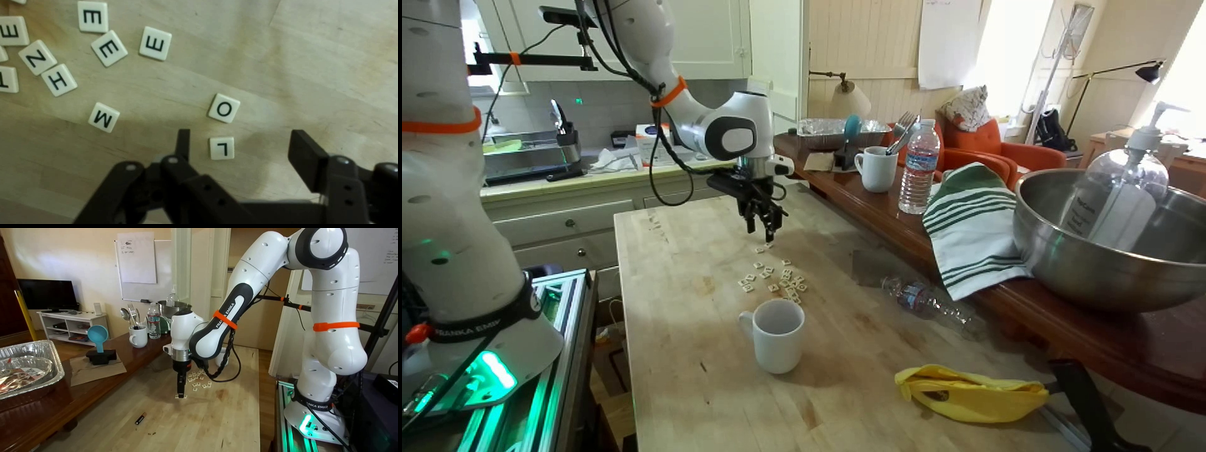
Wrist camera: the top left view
Camera-to-scattered tiles at (59,80) range? A rough figure will do. -> 18 cm
What's the depth of pixel (88,74) in this frame? A rough figure will do. -> 18 cm
Distance of pixel (252,188) from the lens? A rough figure will do. -> 22 cm
So how far away from us is pixel (98,160) in this picture? A rough figure will do. -> 21 cm
